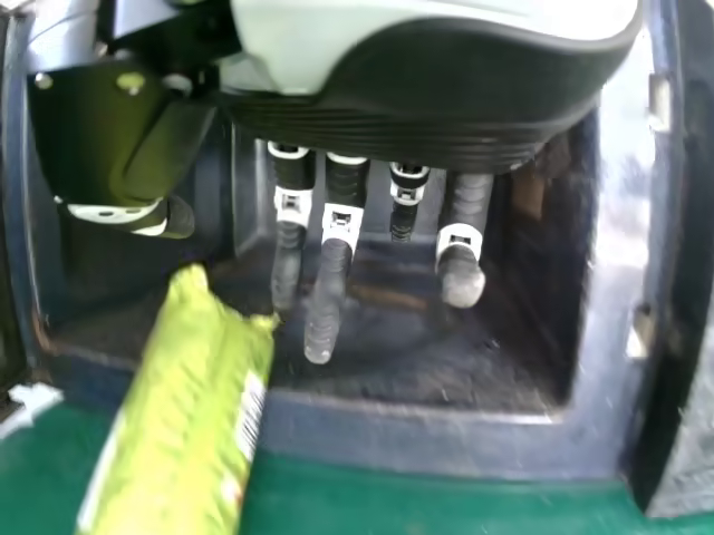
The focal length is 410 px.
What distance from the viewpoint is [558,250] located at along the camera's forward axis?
0.670ft

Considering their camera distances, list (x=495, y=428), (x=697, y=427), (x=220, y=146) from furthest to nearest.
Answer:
(x=220, y=146) → (x=495, y=428) → (x=697, y=427)

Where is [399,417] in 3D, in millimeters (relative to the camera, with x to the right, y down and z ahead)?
(13, 80, 174)

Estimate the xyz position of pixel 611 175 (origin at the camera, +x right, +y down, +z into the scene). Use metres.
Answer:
(0.096, -0.026, 0.145)

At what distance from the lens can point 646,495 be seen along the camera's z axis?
13.1 centimetres

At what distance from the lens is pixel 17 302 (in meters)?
0.193

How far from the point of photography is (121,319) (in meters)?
0.252

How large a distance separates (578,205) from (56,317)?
0.313 meters

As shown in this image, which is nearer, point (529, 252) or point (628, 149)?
point (628, 149)

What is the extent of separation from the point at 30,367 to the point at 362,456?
0.719 feet

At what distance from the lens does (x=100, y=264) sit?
0.272m

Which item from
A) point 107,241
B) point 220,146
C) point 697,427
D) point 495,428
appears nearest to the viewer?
point 697,427

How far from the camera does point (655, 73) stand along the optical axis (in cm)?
13.3

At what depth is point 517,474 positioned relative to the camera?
0.546 feet

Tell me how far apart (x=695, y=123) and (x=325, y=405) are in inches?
7.87

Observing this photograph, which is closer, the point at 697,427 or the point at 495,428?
the point at 697,427

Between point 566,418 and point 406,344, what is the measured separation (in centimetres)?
11.2

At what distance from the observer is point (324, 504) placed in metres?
0.163

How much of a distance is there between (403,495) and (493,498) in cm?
4.2

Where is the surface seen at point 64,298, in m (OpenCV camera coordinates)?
(-0.209, 0.039, 0.227)

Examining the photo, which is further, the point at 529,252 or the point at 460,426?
the point at 529,252

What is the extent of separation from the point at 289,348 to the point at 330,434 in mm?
61

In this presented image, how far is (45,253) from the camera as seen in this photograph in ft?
0.690
